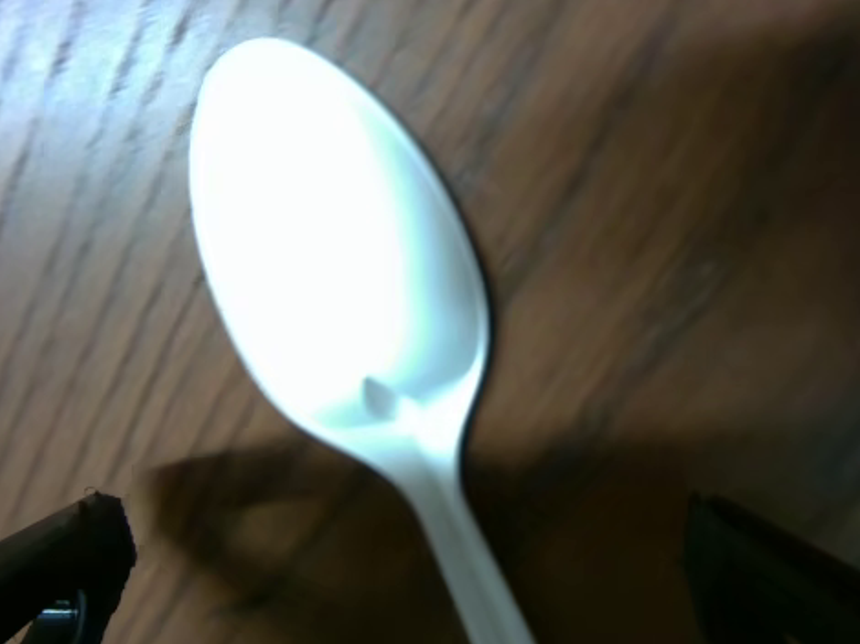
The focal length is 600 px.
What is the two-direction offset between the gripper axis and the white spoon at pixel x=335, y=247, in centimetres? left: 0.8 centimetres, up: 4.4 centimetres
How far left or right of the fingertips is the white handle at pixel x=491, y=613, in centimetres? right: 1.7 centimetres
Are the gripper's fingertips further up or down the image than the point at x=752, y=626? up
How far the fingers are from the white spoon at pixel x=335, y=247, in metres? roughly 0.046 metres
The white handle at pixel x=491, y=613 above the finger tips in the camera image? no
